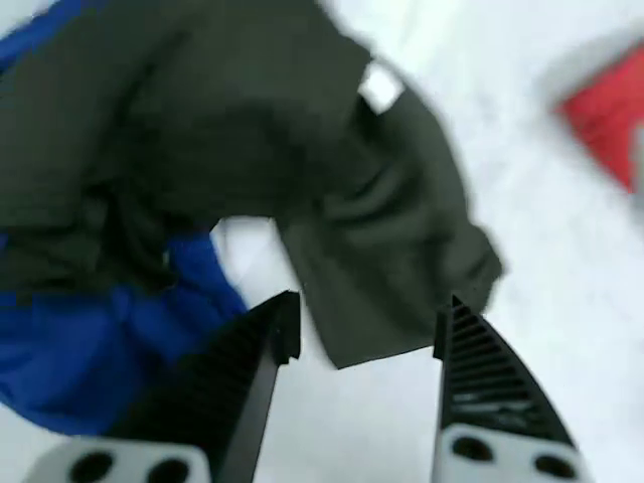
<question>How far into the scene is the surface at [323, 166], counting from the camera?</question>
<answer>16.4 cm</answer>
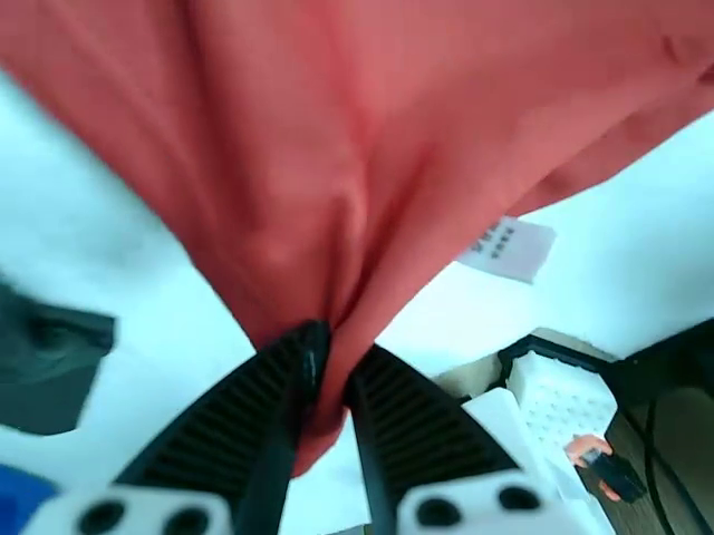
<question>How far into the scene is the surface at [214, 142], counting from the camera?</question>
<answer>13.8 cm</answer>
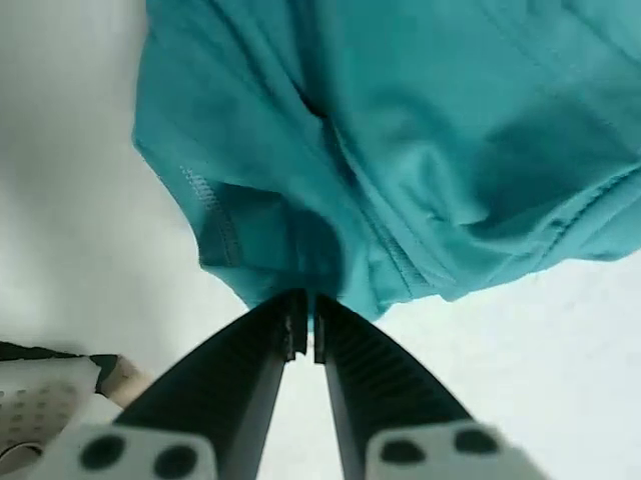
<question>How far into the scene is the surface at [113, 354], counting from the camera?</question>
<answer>20.5 cm</answer>
